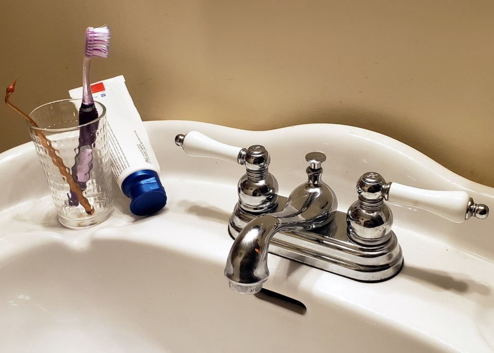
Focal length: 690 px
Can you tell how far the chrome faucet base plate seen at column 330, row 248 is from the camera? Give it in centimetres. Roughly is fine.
Approx. 55 centimetres
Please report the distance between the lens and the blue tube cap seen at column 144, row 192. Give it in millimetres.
Approx. 620 millimetres
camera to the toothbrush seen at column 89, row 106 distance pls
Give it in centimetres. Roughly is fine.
Approx. 60 centimetres
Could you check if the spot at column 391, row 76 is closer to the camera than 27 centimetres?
No
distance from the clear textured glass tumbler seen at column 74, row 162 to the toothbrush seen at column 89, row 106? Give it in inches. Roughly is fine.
Approx. 2 inches
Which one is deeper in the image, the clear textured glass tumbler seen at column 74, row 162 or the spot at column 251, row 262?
The clear textured glass tumbler seen at column 74, row 162
